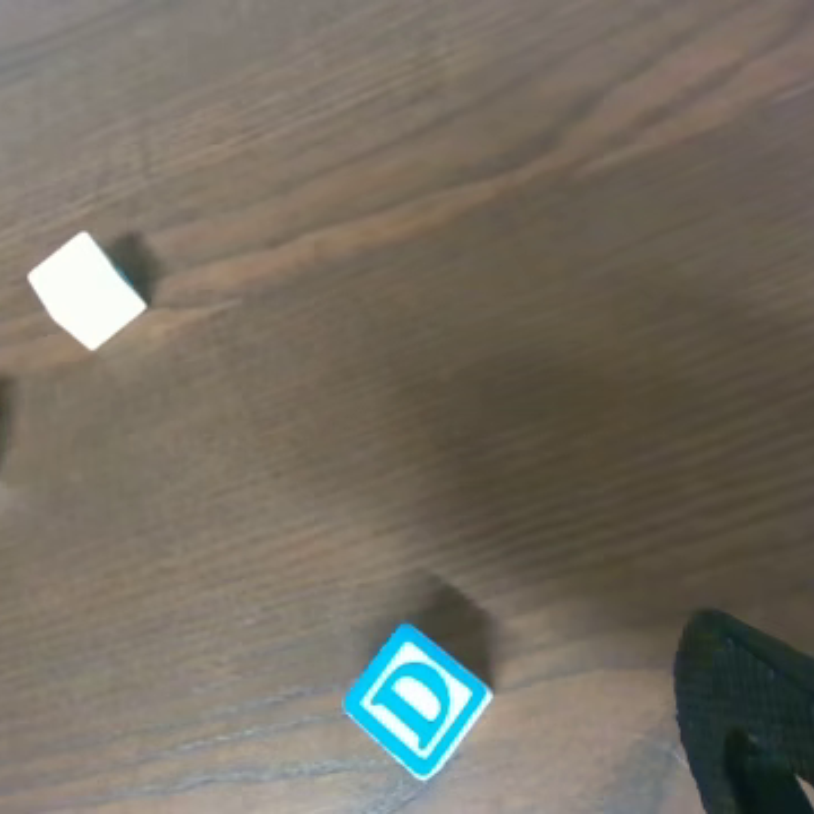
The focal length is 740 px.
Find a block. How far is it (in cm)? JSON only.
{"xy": [417, 699], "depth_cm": 19.9}
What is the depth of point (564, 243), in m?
0.272
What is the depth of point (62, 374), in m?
0.311
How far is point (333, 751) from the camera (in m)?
0.228
